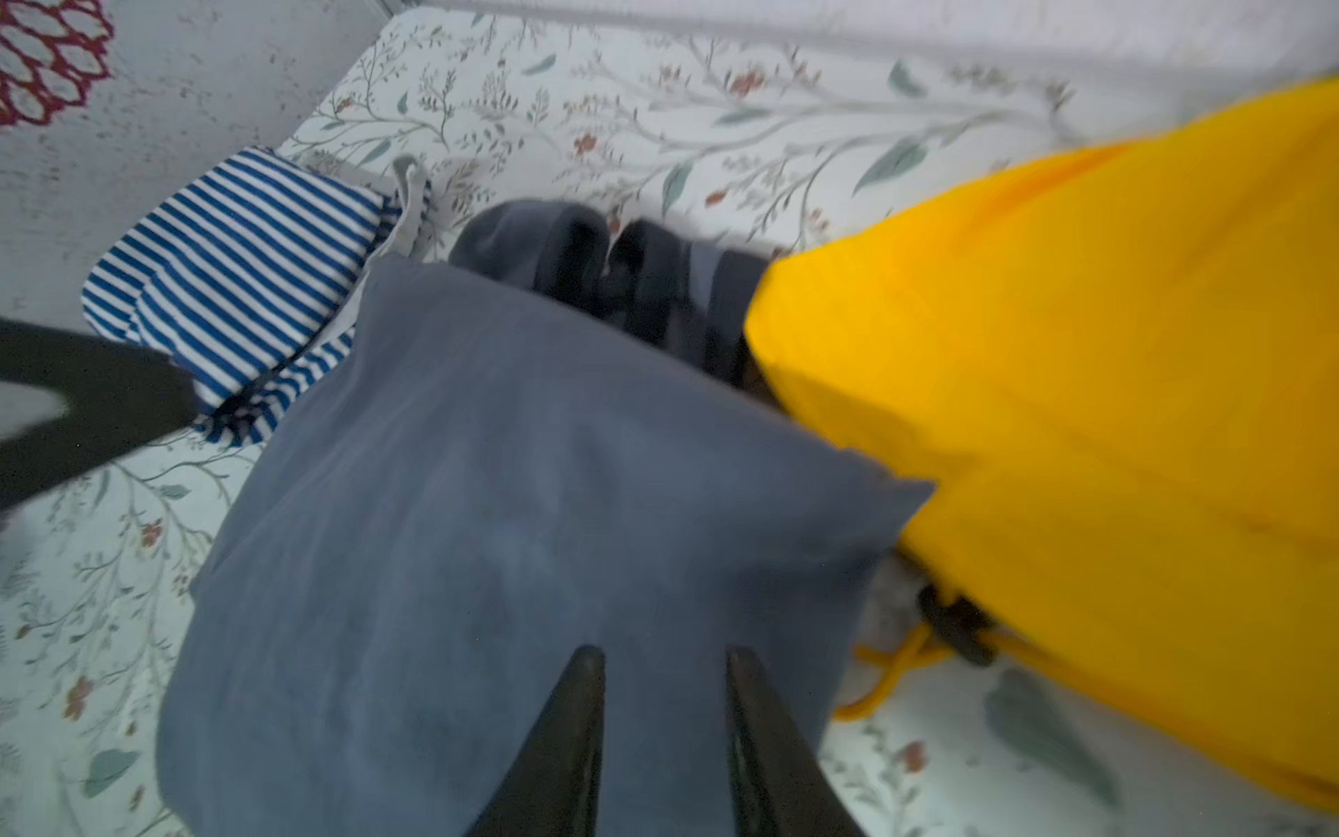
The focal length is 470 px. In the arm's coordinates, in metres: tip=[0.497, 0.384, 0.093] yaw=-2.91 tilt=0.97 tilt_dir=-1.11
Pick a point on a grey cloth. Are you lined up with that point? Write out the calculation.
Grey cloth: at (518, 492)
Going straight down, the gripper lands at: (726, 667)
Gap right in the picture ≈ -0.053 m
Gap up in the picture ≈ 0.046 m
Picture right, in the arm's axes = (cos(yaw), sin(yaw)) = (cos(-2.91), sin(-2.91)) = (-0.973, -0.230)
Picture up, in the arm's axes = (-sin(yaw), cos(yaw)) = (0.230, -0.973)
Move = gap right × picture right + gap up × picture up = -0.053 × (-0.973, -0.230) + 0.046 × (0.230, -0.973) = (0.062, -0.033) m
Target = tip + move = (0.497, 0.384) + (0.062, -0.033) = (0.559, 0.351) m
Distance to move = √(0.062² + (-0.033)²) = 0.070 m
Lined up (within 0.02 m)? 0.070 ≥ 0.02, so no
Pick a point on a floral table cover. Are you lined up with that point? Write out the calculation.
Floral table cover: at (764, 146)
Going straight down, the gripper lands at: (726, 667)
Gap right in the picture ≈ 0.035 m
Gap up in the picture ≈ 0.211 m
Picture right, in the arm's axes = (cos(yaw), sin(yaw)) = (cos(-2.91), sin(-2.91)) = (-0.973, -0.230)
Picture up, in the arm's axes = (-sin(yaw), cos(yaw)) = (0.230, -0.973)
Move = gap right × picture right + gap up × picture up = 0.035 × (-0.973, -0.230) + 0.211 × (0.230, -0.973) = (0.014, -0.213) m
Target = tip + move = (0.497, 0.384) + (0.014, -0.213) = (0.511, 0.171) m
Distance to move = √(0.014² + (-0.213)²) = 0.213 m
Lined up (within 0.02 m)? 0.213 ≥ 0.02, so no
